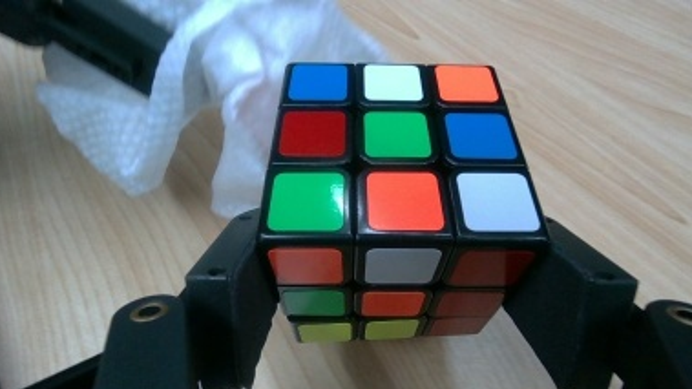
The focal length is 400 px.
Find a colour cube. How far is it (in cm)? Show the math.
Location: (402, 227)
Edges: (263, 202), (537, 202)
Size in the image = 537 - 263 = 274 px
Real size: about 4.9 cm
Distance from the camera = focal length * real size / size in the image = 400 * 4.9 / 274 = 7.2 cm
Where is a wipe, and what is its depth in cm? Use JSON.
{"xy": [238, 39], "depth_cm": 11.1}
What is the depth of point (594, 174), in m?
0.184
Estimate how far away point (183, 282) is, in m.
0.160
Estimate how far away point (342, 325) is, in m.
0.095
